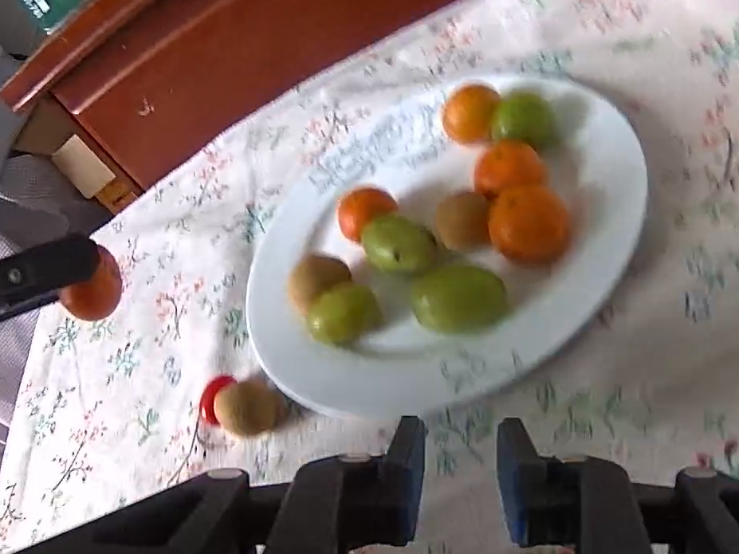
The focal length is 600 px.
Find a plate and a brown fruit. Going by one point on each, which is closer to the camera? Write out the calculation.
Plate: at (542, 315), depth ≈ 22.2 cm
Brown fruit: at (251, 408), depth ≈ 25.2 cm
Comparison: 22.2 < 25.2
Closer: plate
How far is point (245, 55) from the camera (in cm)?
39.8
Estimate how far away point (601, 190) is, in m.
0.25
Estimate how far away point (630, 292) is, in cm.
22.0
